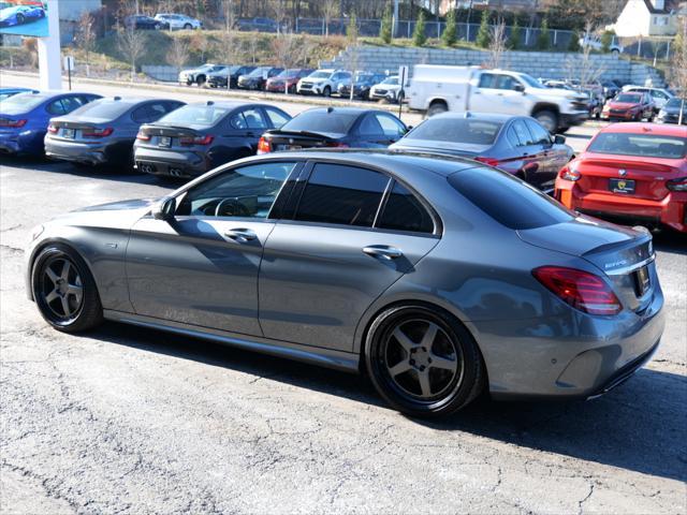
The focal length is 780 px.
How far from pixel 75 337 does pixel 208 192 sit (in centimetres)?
156

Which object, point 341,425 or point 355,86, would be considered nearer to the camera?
point 341,425

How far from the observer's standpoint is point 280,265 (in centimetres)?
491

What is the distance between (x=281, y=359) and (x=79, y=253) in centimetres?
169

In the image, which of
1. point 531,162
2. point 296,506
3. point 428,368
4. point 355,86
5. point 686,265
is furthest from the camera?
point 355,86

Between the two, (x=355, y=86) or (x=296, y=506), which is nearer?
(x=296, y=506)

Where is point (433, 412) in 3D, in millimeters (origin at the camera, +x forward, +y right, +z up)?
(4477, 517, -894)

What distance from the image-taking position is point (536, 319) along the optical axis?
4.15 m

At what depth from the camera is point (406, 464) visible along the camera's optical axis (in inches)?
159

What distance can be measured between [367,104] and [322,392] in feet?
122

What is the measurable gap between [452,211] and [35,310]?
12.7ft

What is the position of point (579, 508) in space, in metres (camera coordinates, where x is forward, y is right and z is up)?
(3.65, 1.11, -1.18)

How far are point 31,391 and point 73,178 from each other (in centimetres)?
1071

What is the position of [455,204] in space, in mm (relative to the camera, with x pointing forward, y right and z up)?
(4590, 663, 314)

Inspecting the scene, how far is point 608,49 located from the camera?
235 feet

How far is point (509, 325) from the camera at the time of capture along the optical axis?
4199 millimetres

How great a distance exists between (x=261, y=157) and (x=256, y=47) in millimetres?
63752

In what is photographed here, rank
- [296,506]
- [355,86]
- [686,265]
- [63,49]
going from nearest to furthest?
[296,506] < [686,265] < [355,86] < [63,49]

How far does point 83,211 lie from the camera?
601cm

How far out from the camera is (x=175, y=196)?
18.1 feet

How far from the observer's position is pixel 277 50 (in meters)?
58.2

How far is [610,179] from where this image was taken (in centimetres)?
988

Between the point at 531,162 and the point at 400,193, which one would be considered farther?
the point at 531,162
